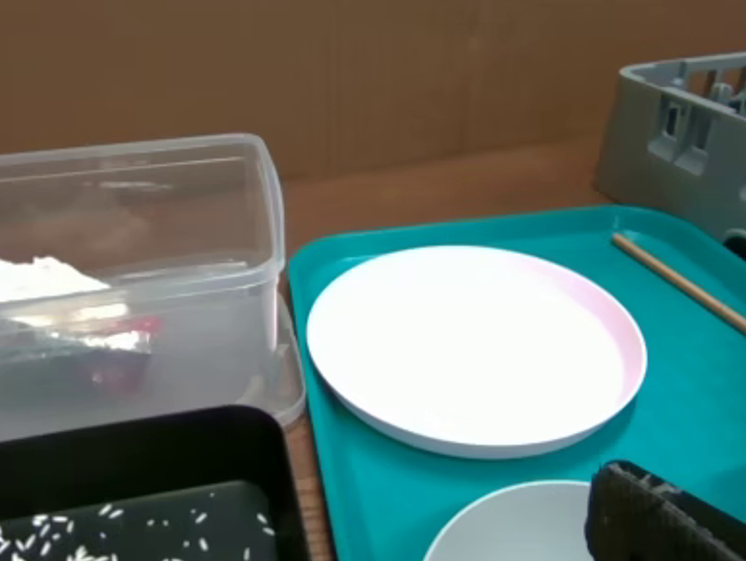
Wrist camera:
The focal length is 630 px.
Query: Along the approach axis only, how far from the fingertips to the plate seen at 476,349? Use centimetres. Answer in a sentence.
Result: It's 24.2 centimeters.
Query: In this wrist-cam shot, is the plate seen at 476,349 right of the fingers?
Result: yes
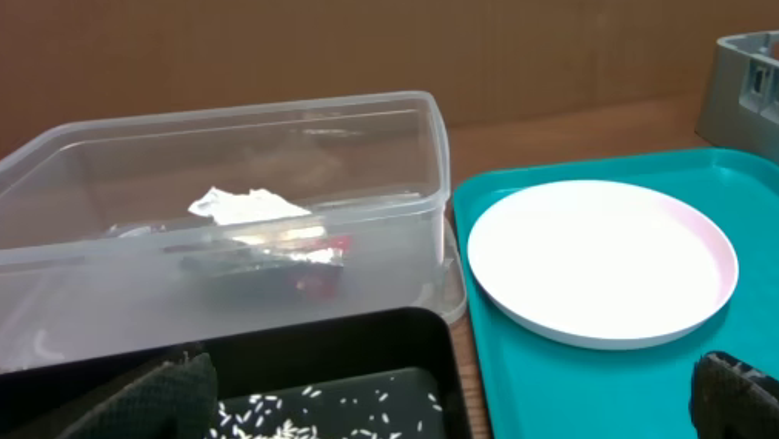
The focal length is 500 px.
Query: Along the approach axis only, how far from the fingertips to the plate seen at 602,262? Use centimetres. Answer in a sentence.
Result: It's 24.1 centimeters.
Query: In this wrist-cam shot, is the plate seen at 602,262 right of the fingers?
Result: yes
